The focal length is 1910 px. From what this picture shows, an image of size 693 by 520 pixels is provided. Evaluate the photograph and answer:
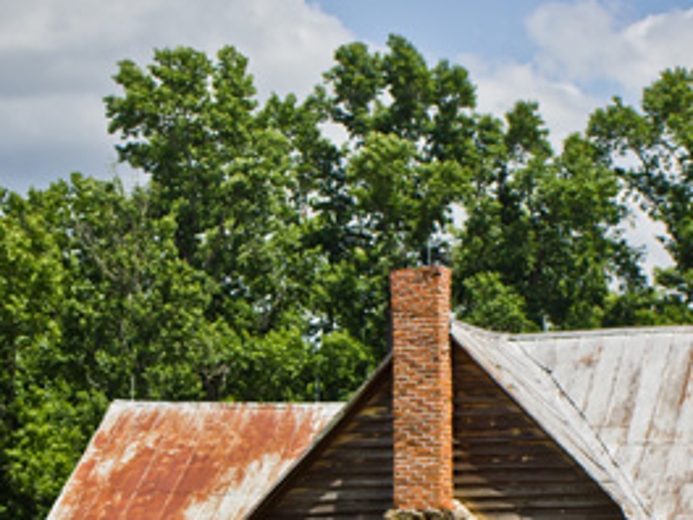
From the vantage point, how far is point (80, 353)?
50.1m

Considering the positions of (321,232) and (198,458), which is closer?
(198,458)

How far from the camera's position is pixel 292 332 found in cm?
5186

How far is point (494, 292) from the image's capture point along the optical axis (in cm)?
5203

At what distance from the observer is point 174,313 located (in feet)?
163

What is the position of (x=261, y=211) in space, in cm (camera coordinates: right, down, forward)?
(-241, -137, 5408)

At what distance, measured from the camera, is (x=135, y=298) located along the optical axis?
50.0m

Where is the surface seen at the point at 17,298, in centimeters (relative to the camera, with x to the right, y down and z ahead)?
(-846, 98, 4909)

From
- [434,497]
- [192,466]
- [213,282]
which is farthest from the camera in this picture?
[213,282]

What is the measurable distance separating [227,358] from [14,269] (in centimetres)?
596

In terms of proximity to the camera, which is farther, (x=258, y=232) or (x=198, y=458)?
(x=258, y=232)

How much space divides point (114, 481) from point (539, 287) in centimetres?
2470

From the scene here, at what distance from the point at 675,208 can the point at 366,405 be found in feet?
115

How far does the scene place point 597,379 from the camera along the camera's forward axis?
93.1 ft

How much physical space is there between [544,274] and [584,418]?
2851 cm

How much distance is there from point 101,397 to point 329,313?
8518 millimetres

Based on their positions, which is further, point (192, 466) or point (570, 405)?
point (192, 466)

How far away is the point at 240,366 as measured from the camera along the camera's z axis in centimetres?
5018

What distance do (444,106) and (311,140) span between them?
4196mm

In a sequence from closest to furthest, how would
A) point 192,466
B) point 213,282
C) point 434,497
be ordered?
point 434,497 < point 192,466 < point 213,282

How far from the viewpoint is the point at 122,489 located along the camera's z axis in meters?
33.1

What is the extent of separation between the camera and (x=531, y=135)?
57964 mm

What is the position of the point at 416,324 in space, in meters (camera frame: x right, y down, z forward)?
(0.95, 0.88, 26.06)
